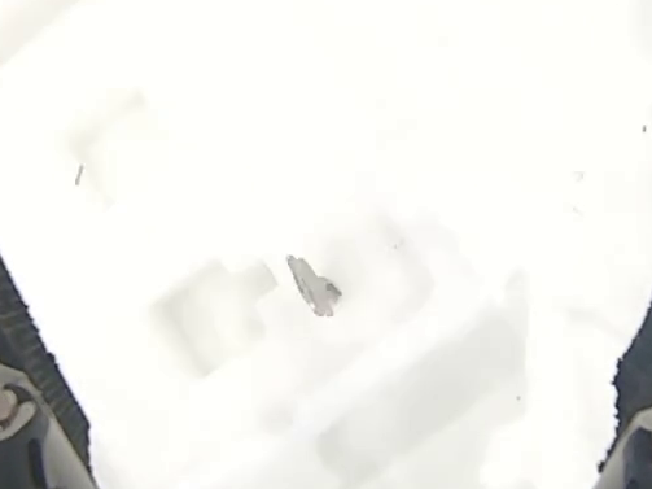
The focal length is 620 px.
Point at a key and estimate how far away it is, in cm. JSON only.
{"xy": [318, 284], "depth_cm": 25.7}
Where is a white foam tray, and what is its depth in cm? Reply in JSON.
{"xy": [64, 65], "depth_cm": 29.3}
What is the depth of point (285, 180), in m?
0.261
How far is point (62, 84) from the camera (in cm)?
29.2
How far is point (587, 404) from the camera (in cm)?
27.1
